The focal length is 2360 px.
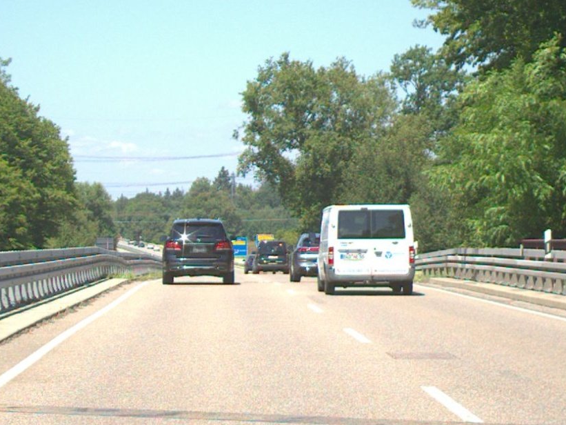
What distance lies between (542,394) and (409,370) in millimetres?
3253

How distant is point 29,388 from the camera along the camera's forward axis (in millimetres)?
18465

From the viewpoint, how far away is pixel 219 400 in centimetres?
1748

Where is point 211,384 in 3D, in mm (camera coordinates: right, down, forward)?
(-581, 1390, 19173)

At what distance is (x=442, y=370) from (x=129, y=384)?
3.21 meters

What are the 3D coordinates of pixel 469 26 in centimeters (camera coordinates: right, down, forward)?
(575, -570, 7329)

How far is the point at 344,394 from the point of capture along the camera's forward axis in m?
17.9

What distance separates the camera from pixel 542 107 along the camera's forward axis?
189 ft

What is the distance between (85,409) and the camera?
16.9 m

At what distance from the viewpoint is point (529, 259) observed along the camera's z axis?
5475 centimetres

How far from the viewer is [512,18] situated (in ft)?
225

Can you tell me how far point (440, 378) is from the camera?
19859mm

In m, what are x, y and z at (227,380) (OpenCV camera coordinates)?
(-0.46, 1.37, 19.42)

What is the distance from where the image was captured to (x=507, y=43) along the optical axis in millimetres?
73415
